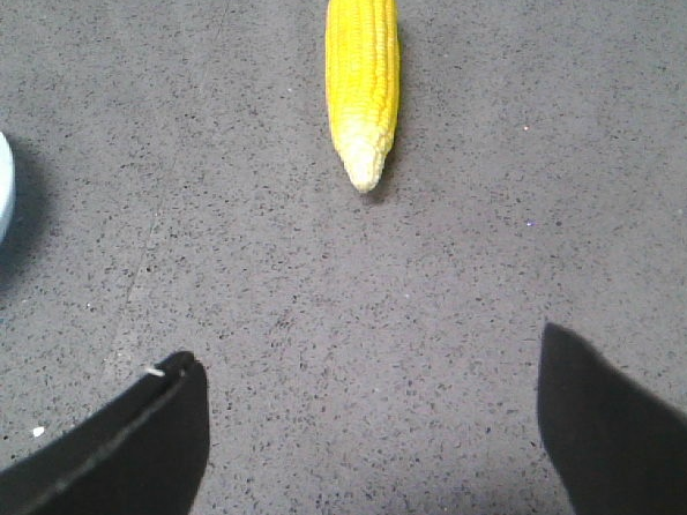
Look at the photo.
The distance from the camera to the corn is 36 cm.
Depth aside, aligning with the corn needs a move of 1 cm left and 5 cm up.
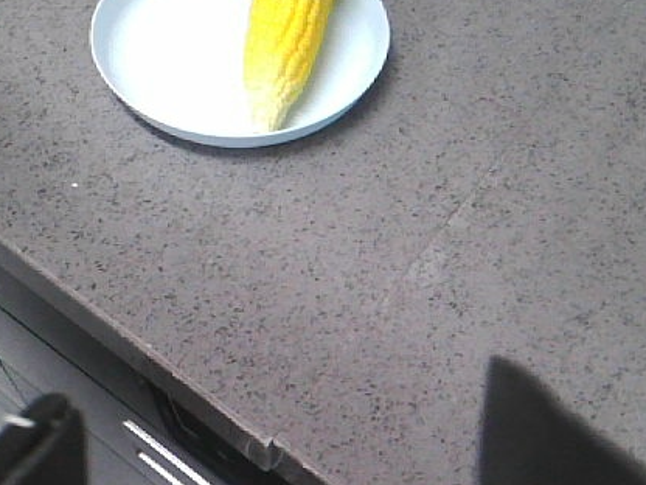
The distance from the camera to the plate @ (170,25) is 50 cm.
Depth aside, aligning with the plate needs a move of 7 cm left and 2 cm up.
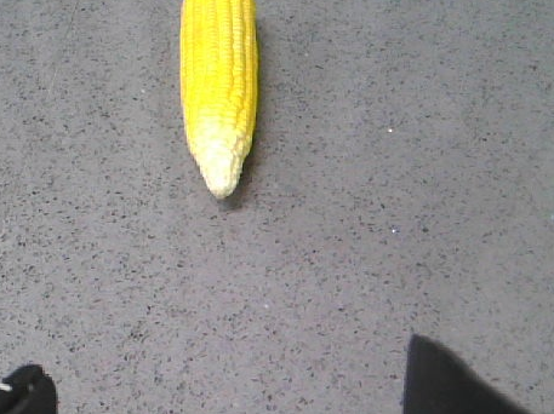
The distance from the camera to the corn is 36 cm.
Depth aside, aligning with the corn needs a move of 1 cm left and 5 cm up.
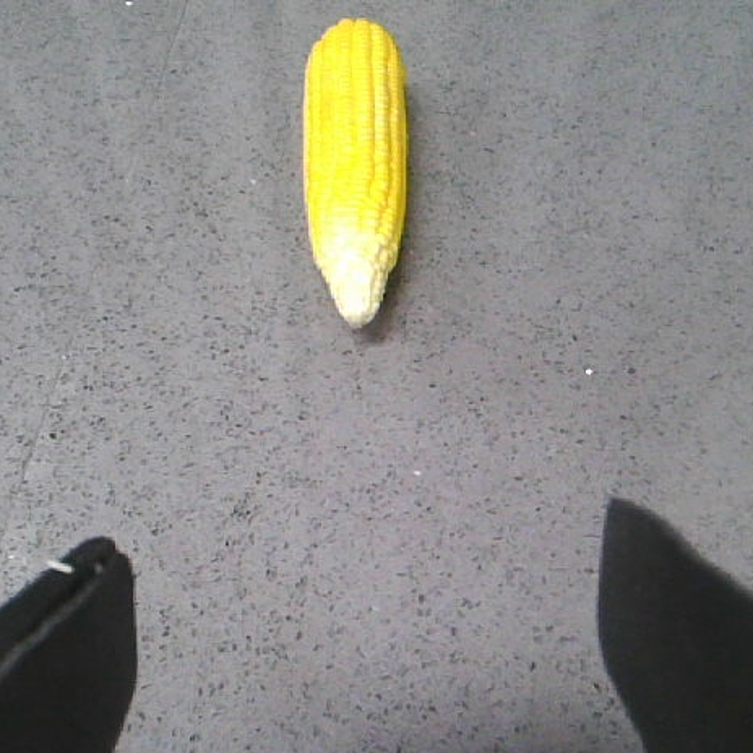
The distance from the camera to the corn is 36 cm.
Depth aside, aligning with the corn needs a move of 1 cm left and 4 cm up.
